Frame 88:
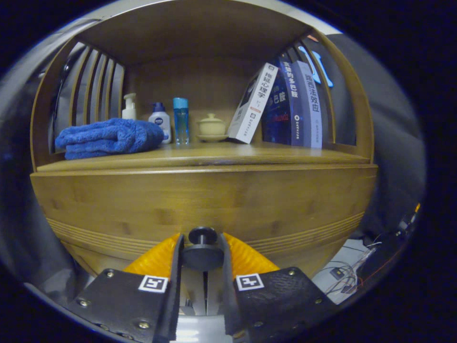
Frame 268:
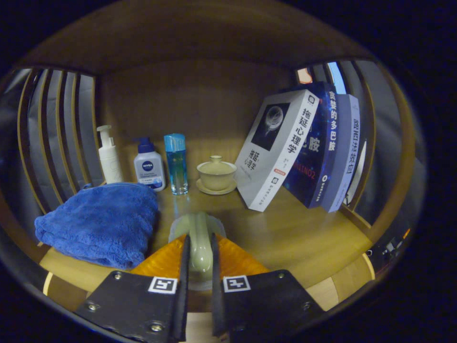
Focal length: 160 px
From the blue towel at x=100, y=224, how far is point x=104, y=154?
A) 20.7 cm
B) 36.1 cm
A) 20.7 cm
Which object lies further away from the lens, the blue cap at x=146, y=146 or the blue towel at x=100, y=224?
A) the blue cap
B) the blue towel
A) the blue cap
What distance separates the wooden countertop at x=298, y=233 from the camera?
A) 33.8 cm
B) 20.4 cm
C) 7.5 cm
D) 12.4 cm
B) 20.4 cm
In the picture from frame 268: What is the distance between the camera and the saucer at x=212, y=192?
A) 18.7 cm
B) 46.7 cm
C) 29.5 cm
C) 29.5 cm
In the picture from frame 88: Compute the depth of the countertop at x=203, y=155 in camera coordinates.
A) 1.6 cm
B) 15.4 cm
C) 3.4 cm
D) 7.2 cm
B) 15.4 cm
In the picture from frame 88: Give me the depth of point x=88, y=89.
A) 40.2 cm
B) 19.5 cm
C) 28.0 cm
B) 19.5 cm
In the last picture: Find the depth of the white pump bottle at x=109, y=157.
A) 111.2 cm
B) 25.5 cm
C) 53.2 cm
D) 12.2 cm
B) 25.5 cm
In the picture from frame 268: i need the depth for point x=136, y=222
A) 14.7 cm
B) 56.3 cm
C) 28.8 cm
A) 14.7 cm
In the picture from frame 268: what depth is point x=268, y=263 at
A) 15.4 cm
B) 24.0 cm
A) 15.4 cm
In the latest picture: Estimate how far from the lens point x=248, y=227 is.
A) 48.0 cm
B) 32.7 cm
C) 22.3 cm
C) 22.3 cm
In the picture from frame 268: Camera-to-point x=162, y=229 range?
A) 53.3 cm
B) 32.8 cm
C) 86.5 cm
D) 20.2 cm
D) 20.2 cm
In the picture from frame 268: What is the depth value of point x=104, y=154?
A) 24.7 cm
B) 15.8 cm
A) 24.7 cm
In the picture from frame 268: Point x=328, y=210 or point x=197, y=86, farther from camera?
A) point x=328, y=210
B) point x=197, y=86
B) point x=197, y=86
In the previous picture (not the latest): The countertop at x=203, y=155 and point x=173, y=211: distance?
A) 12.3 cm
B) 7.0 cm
B) 7.0 cm
